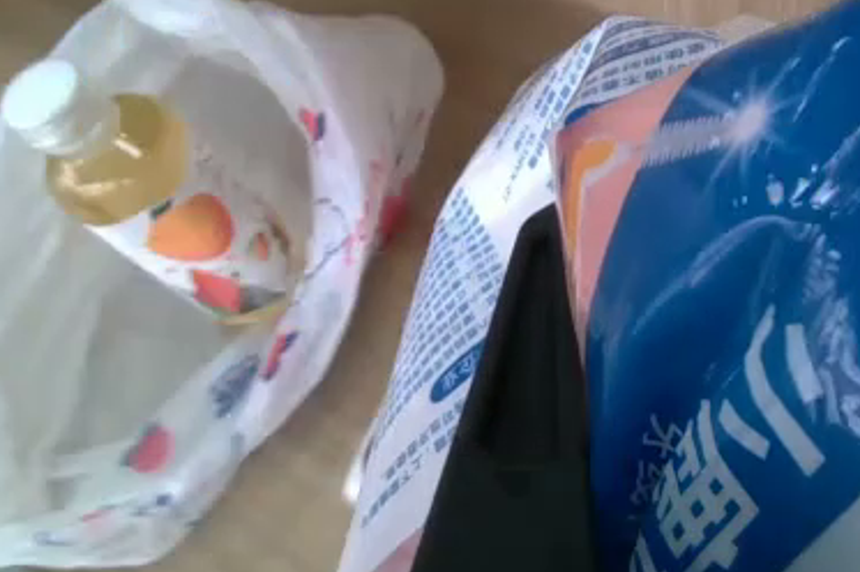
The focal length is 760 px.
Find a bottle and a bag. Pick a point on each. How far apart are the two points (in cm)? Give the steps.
Bottle: at (141, 183), depth ≈ 34.0 cm
Bag: at (54, 409), depth ≈ 43.1 cm
Gap in the image plane ≈ 15.5 cm
Depth gap = 43.1 - 34.0 = 9.1 cm
Total distance = √(gap in the image plane² + depth gap²) = √(15.5² + 9.1²) = 18.0 cm
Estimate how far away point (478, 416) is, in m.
0.08
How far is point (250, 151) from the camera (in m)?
0.51
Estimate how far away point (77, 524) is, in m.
0.34
